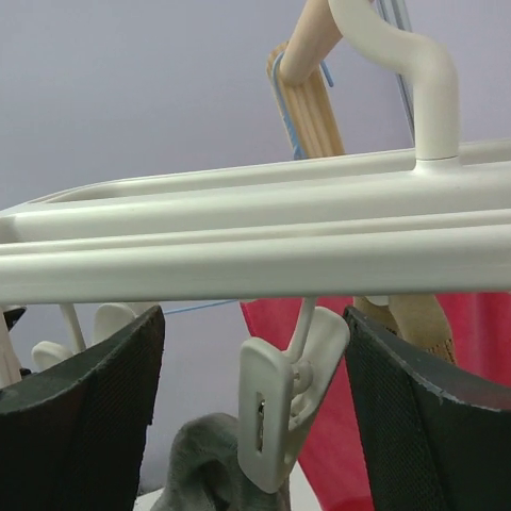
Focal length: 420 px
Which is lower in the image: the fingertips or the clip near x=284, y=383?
the clip near x=284, y=383
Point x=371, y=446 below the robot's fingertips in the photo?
yes
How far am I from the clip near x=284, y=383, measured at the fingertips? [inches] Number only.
1.9
